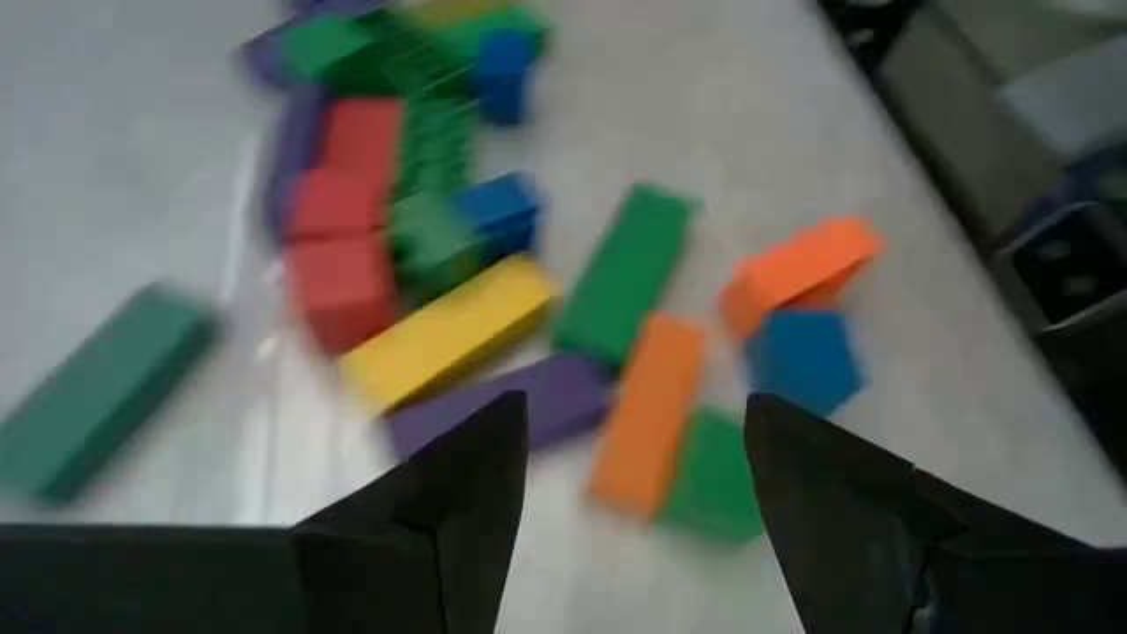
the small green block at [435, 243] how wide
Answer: 1.1 in
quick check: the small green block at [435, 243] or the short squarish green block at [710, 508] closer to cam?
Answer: the short squarish green block
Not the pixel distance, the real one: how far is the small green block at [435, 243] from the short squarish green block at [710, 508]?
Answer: 4.9 in
